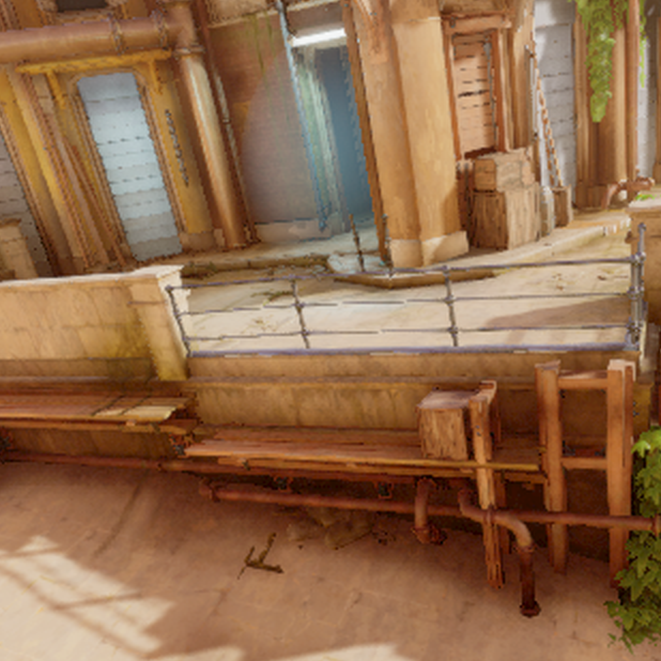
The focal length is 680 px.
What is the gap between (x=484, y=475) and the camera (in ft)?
24.7

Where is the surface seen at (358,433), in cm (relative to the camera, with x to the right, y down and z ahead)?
(38, 138, 884)

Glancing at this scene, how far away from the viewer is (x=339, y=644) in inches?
303

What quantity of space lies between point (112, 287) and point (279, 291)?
329cm

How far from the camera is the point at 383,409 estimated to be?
8686 mm

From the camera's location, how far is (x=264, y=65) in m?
16.1

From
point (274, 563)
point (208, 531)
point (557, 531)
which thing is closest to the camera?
point (557, 531)

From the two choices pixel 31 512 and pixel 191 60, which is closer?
pixel 31 512

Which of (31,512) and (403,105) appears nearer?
(31,512)

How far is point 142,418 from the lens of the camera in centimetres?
955

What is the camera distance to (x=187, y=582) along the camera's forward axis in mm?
9024

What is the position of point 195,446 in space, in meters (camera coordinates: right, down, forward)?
(-1.80, 1.64, 9.48)

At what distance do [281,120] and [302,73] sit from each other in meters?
1.06

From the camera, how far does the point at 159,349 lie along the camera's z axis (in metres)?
9.98

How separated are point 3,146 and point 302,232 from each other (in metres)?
6.57

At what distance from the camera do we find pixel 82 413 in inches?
397

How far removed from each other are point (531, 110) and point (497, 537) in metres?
8.80

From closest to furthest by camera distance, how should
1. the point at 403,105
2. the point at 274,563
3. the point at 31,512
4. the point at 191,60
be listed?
1. the point at 274,563
2. the point at 31,512
3. the point at 403,105
4. the point at 191,60

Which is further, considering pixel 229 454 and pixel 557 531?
pixel 229 454

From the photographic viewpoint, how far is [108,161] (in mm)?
17343

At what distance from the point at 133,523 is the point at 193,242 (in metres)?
9.08

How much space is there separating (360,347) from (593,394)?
2.95m

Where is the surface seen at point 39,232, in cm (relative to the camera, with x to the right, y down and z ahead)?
(-650, -200, 1726)
